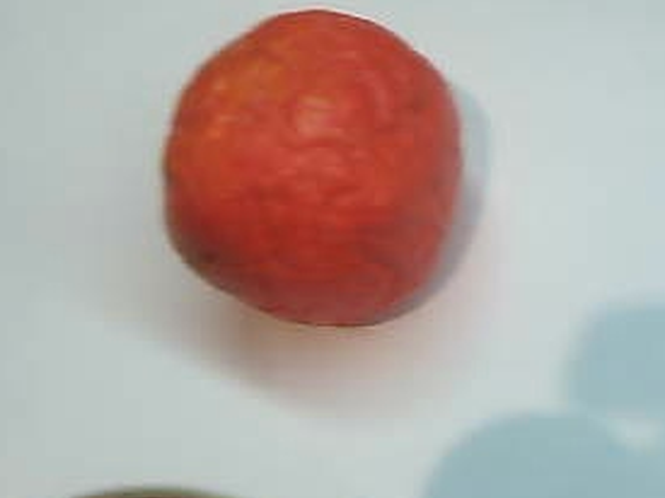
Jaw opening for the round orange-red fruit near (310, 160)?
Somewhere near 0.068 m.
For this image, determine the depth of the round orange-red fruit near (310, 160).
It's 0.234 m away.
